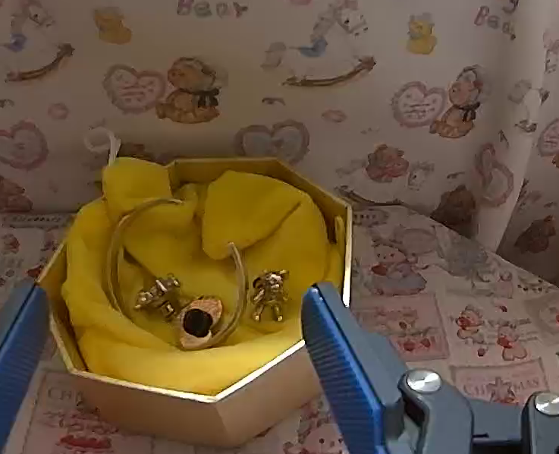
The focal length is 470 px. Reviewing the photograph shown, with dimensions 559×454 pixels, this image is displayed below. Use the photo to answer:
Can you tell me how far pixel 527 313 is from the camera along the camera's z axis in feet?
0.710

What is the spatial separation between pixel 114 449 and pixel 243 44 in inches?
6.58

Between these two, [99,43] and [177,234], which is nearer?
[99,43]

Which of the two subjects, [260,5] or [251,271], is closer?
[260,5]

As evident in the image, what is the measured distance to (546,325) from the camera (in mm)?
209

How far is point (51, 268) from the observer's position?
6.73 inches

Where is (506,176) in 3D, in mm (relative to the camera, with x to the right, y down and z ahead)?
(115, -21, 213)

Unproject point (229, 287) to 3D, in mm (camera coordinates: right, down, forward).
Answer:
(-20, 24, 187)

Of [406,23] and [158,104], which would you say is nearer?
[406,23]

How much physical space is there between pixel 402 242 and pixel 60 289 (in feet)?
0.543

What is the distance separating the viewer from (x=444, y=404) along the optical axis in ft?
0.256

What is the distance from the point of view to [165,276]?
19.3 cm

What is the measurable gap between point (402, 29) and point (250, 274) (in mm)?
119

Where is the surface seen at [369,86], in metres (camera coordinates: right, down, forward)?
(0.041, -0.059, 0.195)

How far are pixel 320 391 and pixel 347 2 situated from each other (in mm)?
148

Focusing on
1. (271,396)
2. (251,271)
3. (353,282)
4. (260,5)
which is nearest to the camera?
(271,396)

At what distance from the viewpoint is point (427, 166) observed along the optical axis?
0.237 m

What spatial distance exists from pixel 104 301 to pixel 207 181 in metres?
0.075

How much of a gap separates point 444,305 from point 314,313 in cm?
12.4

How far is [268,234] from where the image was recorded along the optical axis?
0.193 m

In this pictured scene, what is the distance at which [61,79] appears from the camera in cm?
18.8

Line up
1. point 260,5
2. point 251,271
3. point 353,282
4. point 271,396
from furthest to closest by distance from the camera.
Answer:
point 353,282 > point 251,271 > point 260,5 > point 271,396

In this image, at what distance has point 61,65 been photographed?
18.4cm
